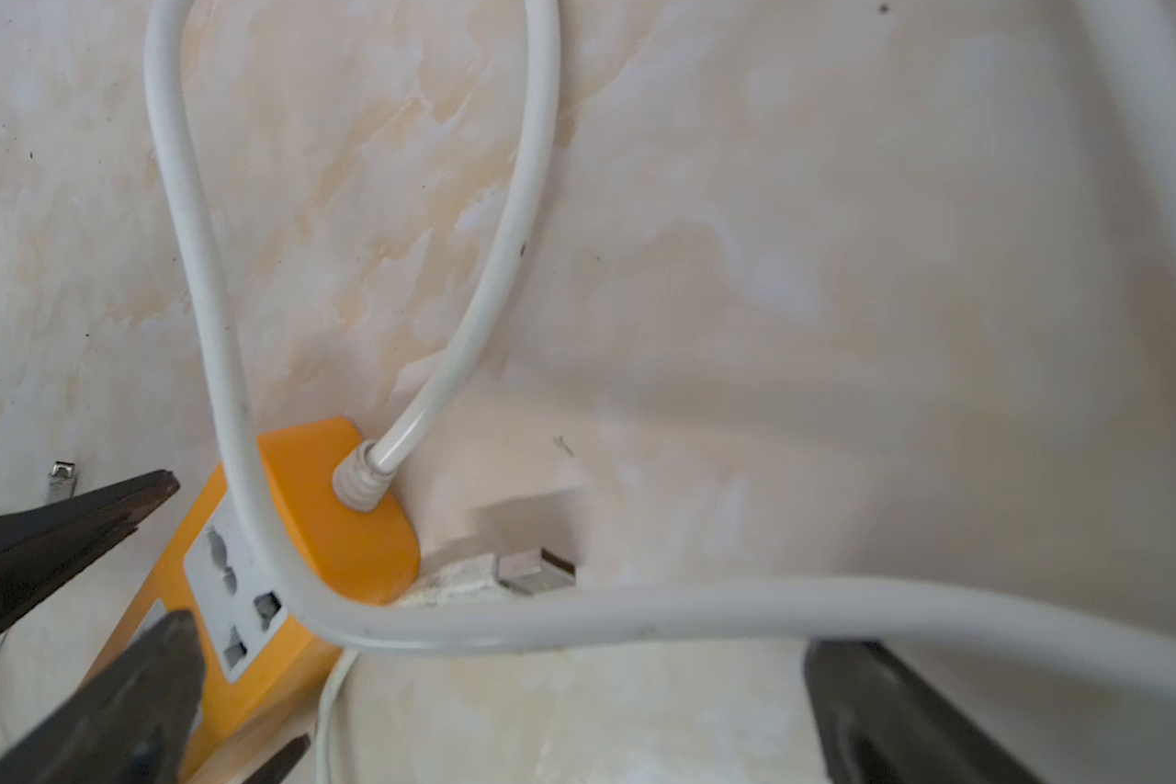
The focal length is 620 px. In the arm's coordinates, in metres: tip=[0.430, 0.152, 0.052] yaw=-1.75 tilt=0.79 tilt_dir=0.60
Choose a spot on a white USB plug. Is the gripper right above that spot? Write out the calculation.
White USB plug: pixel (535, 568)
Spot straight below the gripper: (618, 579)
Offset right in the image ≈ -0.017 m
Offset up in the image ≈ 0.000 m
Image right, in the arm's axes = (cos(yaw), sin(yaw)) = (cos(-1.75), sin(-1.75)) = (-0.178, -0.984)
Image up, in the arm's axes = (-sin(yaw), cos(yaw)) = (0.984, -0.178)
Move = offset right × image right + offset up × image up = -0.017 × (-0.178, -0.984) + 0.000 × (0.984, -0.178) = (0.003, 0.017) m
Goal = tip + move = (0.430, 0.152) + (0.003, 0.017) = (0.433, 0.169) m
Length of the move = √(0.003² + 0.017²) = 0.017 m
Lined up (within 0.02 m)? 0.017 < 0.02, so yes
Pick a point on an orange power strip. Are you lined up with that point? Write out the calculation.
Orange power strip: pixel (352, 539)
Spot straight below the gripper: (618, 579)
Offset right in the image ≈ -0.057 m
Offset up in the image ≈ 0.002 m
Image right, in the arm's axes = (cos(yaw), sin(yaw)) = (cos(-1.75), sin(-1.75)) = (-0.178, -0.984)
Image up, in the arm's axes = (-sin(yaw), cos(yaw)) = (0.984, -0.178)
Move = offset right × image right + offset up × image up = -0.057 × (-0.178, -0.984) + 0.002 × (0.984, -0.178) = (0.012, 0.056) m
Goal = tip + move = (0.430, 0.152) + (0.012, 0.056) = (0.442, 0.208) m
Length of the move = √(0.012² + 0.056²) = 0.057 m
Lined up (within 0.02 m)? 0.057 ≥ 0.02, so no
